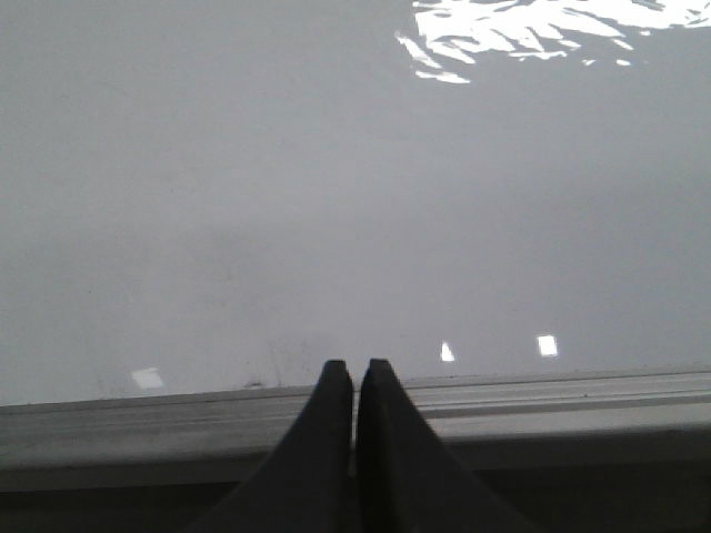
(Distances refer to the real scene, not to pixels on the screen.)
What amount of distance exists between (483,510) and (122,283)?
0.15 metres

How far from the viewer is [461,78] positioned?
188mm

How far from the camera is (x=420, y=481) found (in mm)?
72

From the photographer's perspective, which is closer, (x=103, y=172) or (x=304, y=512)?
(x=304, y=512)

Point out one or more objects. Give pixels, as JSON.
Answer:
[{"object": "grey ledge", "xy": [556, 405]}]

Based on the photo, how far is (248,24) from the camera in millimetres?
190

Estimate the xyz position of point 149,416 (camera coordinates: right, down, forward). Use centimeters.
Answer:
(-6.7, 5.6, 17.8)

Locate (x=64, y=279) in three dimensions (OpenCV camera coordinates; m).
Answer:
(-0.095, 0.011, 0.181)

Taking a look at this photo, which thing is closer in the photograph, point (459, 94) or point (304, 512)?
point (304, 512)

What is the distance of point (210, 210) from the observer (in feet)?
0.59

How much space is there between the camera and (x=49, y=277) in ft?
0.60

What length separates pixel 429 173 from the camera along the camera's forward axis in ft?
0.59

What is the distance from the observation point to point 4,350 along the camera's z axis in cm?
18.0

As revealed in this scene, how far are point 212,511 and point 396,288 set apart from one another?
117 mm

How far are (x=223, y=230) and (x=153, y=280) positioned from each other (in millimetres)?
28

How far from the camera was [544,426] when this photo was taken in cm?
16.9

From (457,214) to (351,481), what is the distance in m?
0.10

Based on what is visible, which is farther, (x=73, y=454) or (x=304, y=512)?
(x=73, y=454)
